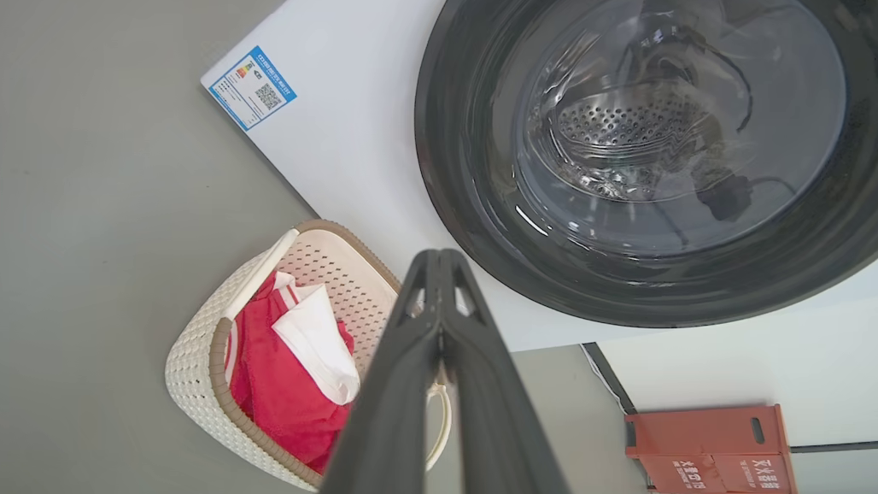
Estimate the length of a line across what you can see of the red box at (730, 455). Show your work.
Real span ≈ 41.8 cm
Edges: (640, 461), (789, 452)
Span in pixels = sqrt((789 - 640)^2 + (461 - 452)^2) = 149 px
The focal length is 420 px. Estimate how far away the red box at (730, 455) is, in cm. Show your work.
Depth = focal length * real span / span in pixels = 420 * 41.8 / 149 = 117.8 cm
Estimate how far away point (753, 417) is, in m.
1.252
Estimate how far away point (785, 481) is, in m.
1.165
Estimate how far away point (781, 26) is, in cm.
32.5
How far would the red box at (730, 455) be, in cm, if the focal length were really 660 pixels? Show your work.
Depth = focal length * real span / span in pixels = 660 * 41.8 / 149 = 185.2 cm
